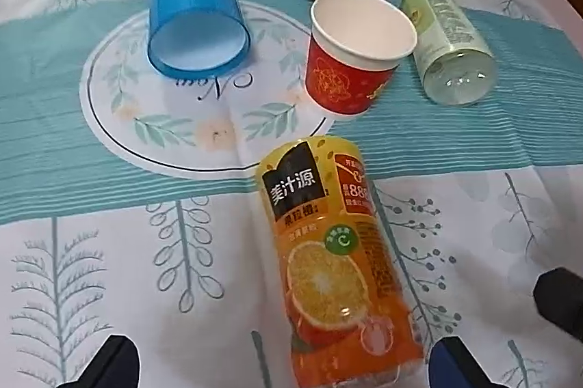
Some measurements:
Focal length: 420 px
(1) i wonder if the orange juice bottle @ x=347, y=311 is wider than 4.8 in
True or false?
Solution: false
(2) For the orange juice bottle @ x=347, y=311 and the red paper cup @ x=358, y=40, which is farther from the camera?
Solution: the red paper cup
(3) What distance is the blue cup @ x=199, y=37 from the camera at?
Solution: 0.260 m
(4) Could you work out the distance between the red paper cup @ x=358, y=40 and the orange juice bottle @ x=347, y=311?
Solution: 0.170 m
